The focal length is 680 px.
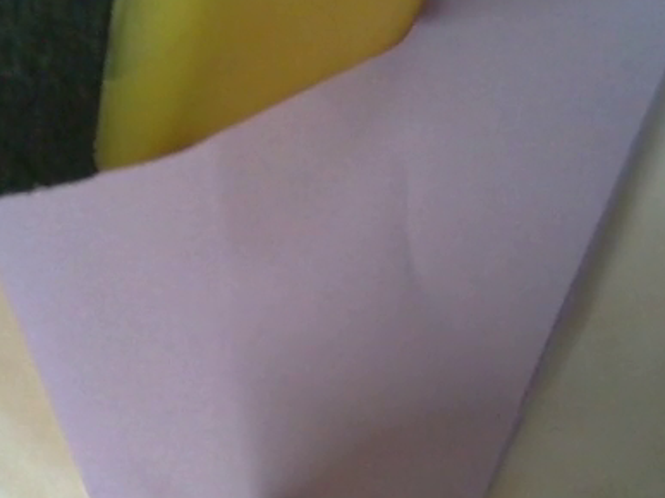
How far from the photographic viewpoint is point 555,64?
0.07 m

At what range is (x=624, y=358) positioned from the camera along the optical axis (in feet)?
0.22

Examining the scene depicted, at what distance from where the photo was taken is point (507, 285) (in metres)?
0.07

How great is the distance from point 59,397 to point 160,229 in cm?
3.7

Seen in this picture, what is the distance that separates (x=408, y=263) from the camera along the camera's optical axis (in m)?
0.08

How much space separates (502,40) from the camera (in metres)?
0.07

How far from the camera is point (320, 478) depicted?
0.09 metres

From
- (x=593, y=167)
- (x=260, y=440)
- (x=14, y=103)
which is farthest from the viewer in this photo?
(x=260, y=440)

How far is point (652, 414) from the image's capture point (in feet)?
0.22

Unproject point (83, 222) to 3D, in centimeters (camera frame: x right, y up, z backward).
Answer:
(-3.7, 0.4, -9.7)

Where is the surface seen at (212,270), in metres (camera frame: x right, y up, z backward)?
(-0.016, -0.003, -0.088)

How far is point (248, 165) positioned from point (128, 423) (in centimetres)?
4.5

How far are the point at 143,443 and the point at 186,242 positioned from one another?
3.3 cm

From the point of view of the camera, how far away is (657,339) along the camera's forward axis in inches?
2.64

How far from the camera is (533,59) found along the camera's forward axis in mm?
69

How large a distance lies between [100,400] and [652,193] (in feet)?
0.26

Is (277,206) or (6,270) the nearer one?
(277,206)

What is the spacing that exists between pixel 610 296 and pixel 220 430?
5.2 cm

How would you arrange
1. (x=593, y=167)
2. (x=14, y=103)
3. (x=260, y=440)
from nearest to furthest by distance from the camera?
1. (x=14, y=103)
2. (x=593, y=167)
3. (x=260, y=440)

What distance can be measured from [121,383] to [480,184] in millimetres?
60

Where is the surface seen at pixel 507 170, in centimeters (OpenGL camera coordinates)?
(1.7, 0.8, -7.1)

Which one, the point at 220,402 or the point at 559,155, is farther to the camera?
the point at 220,402
